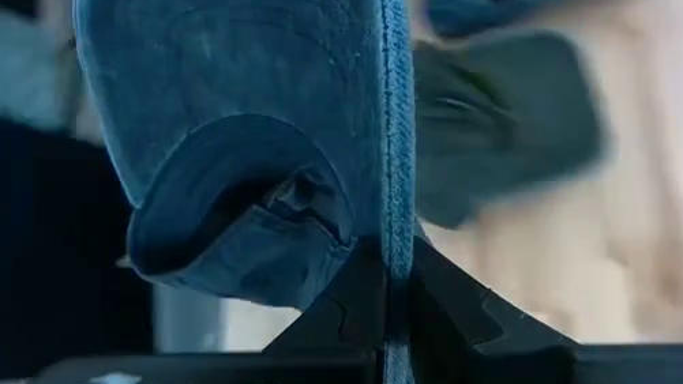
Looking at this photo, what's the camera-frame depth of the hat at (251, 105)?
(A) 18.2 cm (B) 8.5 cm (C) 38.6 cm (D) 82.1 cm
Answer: A
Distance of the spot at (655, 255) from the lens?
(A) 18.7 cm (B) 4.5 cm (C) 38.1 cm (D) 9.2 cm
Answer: C
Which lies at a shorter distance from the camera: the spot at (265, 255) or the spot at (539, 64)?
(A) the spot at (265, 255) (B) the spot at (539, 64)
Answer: A
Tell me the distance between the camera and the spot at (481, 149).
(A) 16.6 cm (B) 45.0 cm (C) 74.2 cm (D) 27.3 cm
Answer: B
